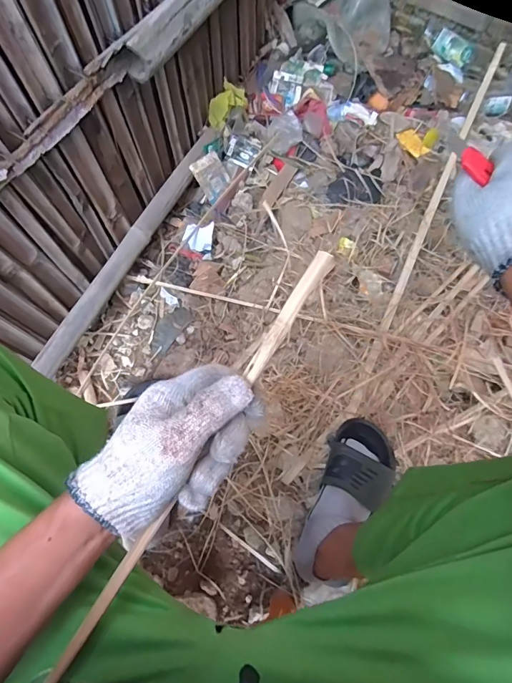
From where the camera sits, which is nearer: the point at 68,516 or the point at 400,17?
the point at 68,516

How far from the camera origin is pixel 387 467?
2.354ft

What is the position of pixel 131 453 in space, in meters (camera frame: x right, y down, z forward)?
(-0.087, 0.079, 0.286)

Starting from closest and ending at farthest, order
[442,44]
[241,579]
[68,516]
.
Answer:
[68,516] → [241,579] → [442,44]

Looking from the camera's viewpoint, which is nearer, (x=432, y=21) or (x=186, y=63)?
(x=186, y=63)

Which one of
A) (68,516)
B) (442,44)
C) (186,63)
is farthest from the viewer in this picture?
(442,44)

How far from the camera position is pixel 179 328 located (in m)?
0.874

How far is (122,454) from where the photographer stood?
28.7cm

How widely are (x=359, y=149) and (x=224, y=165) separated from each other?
0.324 meters

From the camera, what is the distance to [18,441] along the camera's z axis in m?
0.356

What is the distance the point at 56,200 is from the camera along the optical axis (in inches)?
25.66

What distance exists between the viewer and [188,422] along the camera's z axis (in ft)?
0.952

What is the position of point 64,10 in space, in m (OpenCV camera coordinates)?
(-0.256, -0.440, 0.541)

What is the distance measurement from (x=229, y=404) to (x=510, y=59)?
126.2cm

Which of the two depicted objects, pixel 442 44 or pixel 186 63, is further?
pixel 442 44

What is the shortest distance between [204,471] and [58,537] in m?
0.110

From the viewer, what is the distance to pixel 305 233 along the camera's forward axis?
91.9 cm

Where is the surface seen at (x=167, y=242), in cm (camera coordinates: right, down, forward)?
(-20.0, -22.5, 92.3)

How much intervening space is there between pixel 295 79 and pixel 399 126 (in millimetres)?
282

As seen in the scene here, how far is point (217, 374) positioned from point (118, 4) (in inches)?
24.66

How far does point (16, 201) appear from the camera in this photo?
59.2cm

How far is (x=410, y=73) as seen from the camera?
3.356 ft

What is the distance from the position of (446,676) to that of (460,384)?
0.591 m
